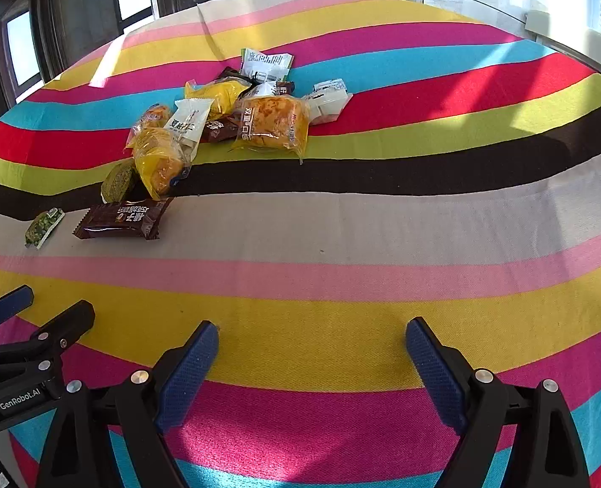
In this image, is point (281,161) over 80 mm away from the camera? (yes/no) yes
In this image, is point (366,144) over 100 mm away from the camera? (yes/no) yes
In this image, is point (369,142) over 400 mm away from the camera? (yes/no) no
In this image, is point (324,215) over 90 mm away from the camera? (yes/no) yes
In this image, is point (230,426) over 50 mm away from the camera? (yes/no) yes
In this image, is point (346,38) over 100 mm away from the camera? (yes/no) yes
I want to know how far point (118,351) is from point (230,426). Measure in mm. It comes to 77 mm.
How far away does point (118,351) sit from the point where this was shot? Measure in mm. It's roughly 109 mm from the lens.
